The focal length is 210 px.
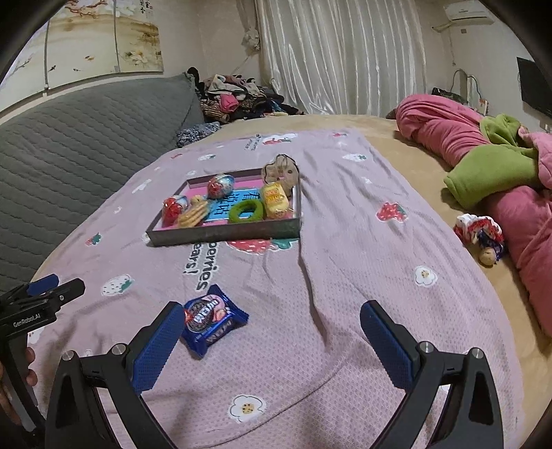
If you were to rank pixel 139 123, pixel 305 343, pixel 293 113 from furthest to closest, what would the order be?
pixel 293 113
pixel 139 123
pixel 305 343

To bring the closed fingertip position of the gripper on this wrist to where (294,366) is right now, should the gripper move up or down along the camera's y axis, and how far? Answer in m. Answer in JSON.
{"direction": "down", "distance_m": 0.083}

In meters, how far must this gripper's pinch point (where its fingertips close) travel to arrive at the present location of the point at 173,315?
0.06

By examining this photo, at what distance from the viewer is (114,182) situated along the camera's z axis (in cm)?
73.0

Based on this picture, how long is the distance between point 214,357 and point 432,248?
329 mm

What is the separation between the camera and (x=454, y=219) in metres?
0.32

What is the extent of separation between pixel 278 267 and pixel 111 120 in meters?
1.08

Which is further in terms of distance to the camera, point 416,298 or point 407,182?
point 407,182

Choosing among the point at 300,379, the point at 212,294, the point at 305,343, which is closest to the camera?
the point at 300,379

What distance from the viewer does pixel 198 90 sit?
156.9 cm

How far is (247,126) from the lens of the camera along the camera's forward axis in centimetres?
127.3

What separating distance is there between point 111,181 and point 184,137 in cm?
64.3

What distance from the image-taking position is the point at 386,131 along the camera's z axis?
888 mm

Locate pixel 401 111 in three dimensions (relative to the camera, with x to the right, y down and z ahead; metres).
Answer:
(0.551, -0.564, 0.664)

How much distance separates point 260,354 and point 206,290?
0.12 metres

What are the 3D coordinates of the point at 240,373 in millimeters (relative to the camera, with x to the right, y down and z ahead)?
(-32, 127, 175)

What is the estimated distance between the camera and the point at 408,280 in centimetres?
22.3

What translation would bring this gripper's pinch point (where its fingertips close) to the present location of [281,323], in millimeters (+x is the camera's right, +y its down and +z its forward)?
(7, 51, 87)

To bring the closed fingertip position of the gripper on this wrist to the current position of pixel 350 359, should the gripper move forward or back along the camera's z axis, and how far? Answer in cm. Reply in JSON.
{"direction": "forward", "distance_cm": 4.0}

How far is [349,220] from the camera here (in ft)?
1.13

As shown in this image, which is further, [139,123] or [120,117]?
[139,123]

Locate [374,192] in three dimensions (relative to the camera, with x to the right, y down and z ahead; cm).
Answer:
(21.0, -10.2, 40.2)

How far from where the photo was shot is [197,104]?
1488mm

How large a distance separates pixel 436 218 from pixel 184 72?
2188 mm

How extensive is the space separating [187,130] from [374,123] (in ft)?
4.04

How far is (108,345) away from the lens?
0.20 metres
